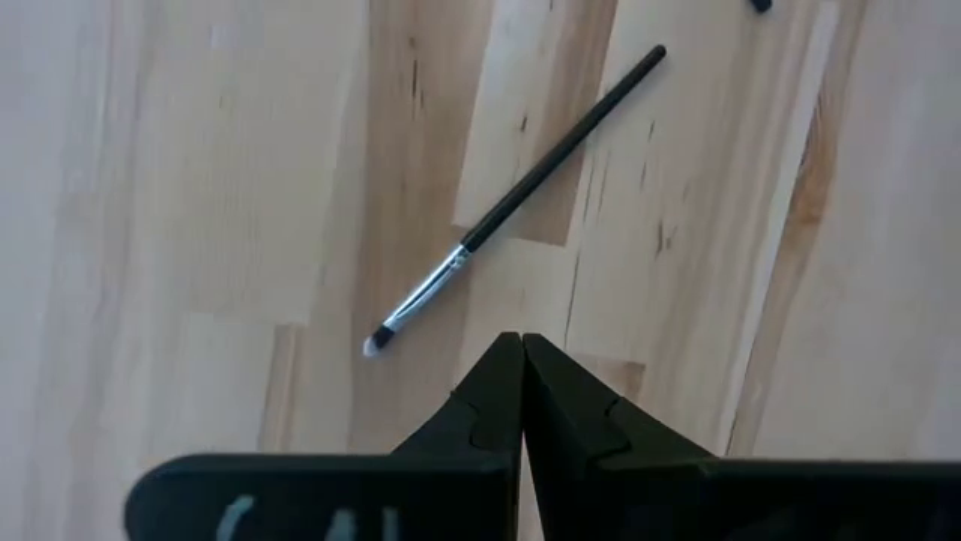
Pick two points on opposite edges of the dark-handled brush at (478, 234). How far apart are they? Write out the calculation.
True size: about 15.7 cm
Opposite edges: (365, 353), (661, 45)
Size in pixels = sqrt((661 - 365)^2 + (353 - 45)^2) = 427 px
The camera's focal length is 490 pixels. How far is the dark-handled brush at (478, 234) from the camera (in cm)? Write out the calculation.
Distance = focal length * true size / size in pixels = 490 * 15.7 / 427 = 18.0 cm
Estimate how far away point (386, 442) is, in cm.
18.7
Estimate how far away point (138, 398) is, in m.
0.173
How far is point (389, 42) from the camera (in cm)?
16.8
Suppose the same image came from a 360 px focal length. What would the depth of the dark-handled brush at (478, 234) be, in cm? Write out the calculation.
Distance = focal length * true size / size in pixels = 360 * 15.7 / 427 = 13.2 cm
